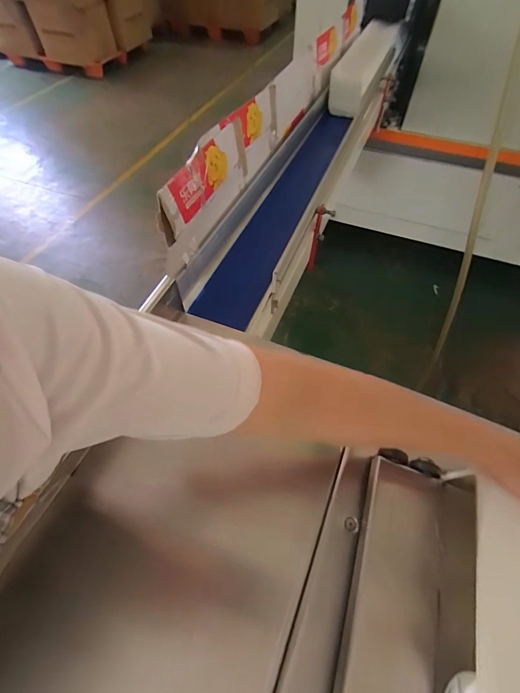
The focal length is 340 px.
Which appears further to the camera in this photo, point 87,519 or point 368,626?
point 87,519

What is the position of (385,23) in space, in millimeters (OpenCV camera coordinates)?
(423, -1093, 1142)

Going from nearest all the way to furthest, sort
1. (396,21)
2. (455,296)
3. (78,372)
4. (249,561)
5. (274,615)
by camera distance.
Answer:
(78,372)
(455,296)
(274,615)
(249,561)
(396,21)

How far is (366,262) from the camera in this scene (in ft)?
6.260

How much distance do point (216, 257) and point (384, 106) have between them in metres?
0.999

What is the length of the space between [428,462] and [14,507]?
0.399 metres

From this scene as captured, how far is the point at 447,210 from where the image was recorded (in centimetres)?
158.0

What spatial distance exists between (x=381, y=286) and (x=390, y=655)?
1736 mm

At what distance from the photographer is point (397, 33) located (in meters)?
1.139

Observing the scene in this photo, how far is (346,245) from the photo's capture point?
1986 millimetres

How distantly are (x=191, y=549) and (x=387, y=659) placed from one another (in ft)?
1.605

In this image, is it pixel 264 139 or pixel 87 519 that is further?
pixel 264 139

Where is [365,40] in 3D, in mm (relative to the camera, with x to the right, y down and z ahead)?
(327, -951, 1049)

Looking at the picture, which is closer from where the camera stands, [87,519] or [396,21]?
[87,519]

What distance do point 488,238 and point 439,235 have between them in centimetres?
20.8

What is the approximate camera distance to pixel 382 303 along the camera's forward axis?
72.47 inches

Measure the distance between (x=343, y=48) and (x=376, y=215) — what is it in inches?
35.28

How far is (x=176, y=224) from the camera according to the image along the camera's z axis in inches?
19.37

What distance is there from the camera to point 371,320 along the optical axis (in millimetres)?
1854

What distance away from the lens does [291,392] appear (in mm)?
321

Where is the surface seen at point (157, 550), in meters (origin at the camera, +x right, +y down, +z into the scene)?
(-0.217, 0.433, 0.717)

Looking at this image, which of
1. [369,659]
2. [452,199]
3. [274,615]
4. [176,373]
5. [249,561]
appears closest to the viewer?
[176,373]

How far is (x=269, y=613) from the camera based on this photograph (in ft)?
2.130
